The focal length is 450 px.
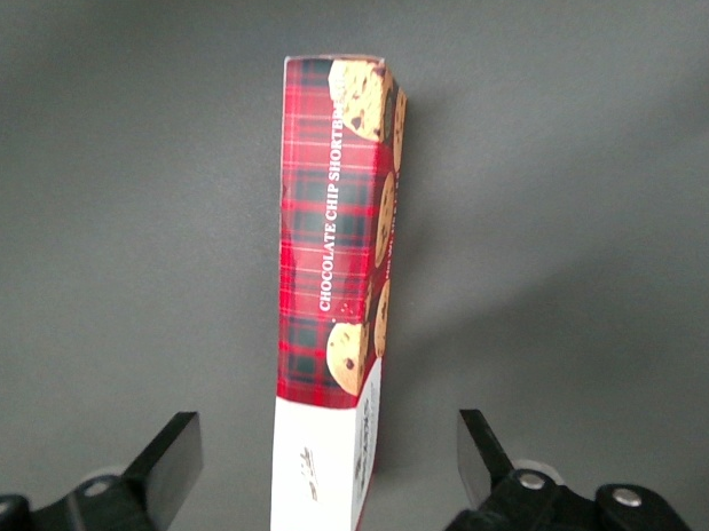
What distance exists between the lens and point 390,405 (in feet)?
0.973

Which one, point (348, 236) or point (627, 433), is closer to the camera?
point (348, 236)

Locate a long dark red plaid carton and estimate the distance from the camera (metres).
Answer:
[331,253], 0.181 metres

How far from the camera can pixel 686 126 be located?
23.9 centimetres

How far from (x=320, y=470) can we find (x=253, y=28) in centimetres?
25.2

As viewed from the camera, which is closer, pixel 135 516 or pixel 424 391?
pixel 135 516

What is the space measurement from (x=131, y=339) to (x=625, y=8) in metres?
0.369

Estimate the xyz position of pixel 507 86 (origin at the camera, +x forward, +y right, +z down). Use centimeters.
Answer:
(25.1, 8.7, -10.2)

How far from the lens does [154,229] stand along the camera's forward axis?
11.93 inches

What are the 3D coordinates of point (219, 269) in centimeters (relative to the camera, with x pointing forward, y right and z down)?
(30.2, -9.2, 0.3)

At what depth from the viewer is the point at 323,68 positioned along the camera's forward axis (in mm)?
169

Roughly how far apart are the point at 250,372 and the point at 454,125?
21.3 centimetres

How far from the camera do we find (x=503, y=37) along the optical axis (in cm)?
24.7

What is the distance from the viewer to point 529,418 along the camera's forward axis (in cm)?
28.2

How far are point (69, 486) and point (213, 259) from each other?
0.731 ft

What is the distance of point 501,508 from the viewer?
0.092 m

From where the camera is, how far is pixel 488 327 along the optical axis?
0.912 feet

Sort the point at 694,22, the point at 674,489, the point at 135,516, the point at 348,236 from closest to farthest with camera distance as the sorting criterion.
1. the point at 135,516
2. the point at 348,236
3. the point at 694,22
4. the point at 674,489
